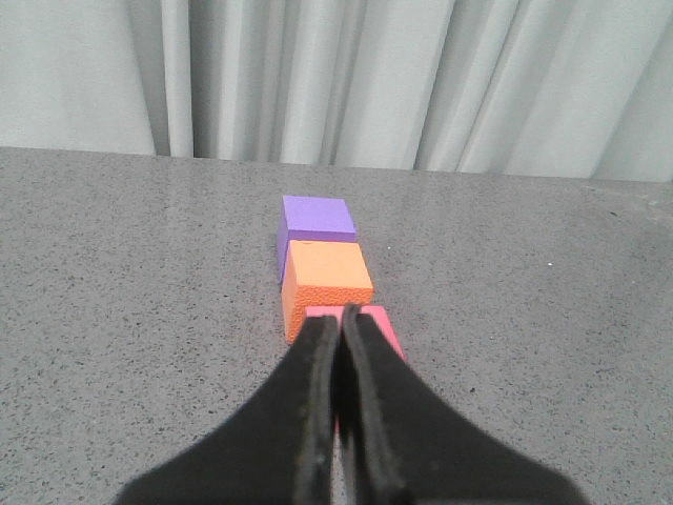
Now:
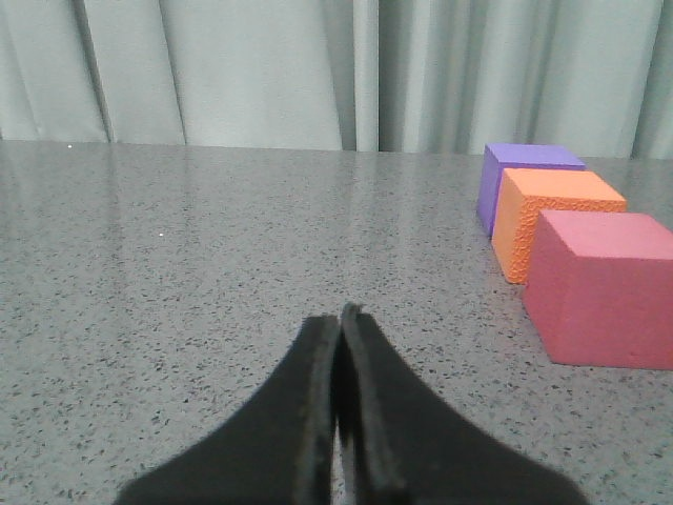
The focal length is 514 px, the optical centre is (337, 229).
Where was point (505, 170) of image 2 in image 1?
[290, 243]
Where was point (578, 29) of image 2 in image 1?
[376, 59]
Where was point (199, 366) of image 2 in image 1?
out of view
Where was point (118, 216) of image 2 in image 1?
out of view
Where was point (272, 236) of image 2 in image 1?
[74, 297]
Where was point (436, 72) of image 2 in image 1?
[249, 84]
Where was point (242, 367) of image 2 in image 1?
[43, 480]
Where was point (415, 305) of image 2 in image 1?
[206, 382]
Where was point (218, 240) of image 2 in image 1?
[14, 307]
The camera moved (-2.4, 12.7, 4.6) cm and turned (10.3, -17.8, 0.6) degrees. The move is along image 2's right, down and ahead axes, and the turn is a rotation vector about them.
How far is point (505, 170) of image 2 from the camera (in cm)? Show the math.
Same point in image 1: (290, 243)
Lens distortion: small
With the camera's turn undone = (290, 243) rotated by (-10.3, 17.8, -0.6) degrees = (454, 339)
Shift in y = 339 - 170 = 169 px
Pixels from centre = 339 - 229 = 110 px
Depth = (focal length * move down - pixels from centre * move ahead) / shift = (514 * 12.7 - 110 * 4.6) / 169 = (6527.8 - 506) / 169 = 6021.8 / 169 = 35.6 cm
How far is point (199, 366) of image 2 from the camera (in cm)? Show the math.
Same point in image 1: out of view, so can't triangulate
Depth ≈ 24.8 cm
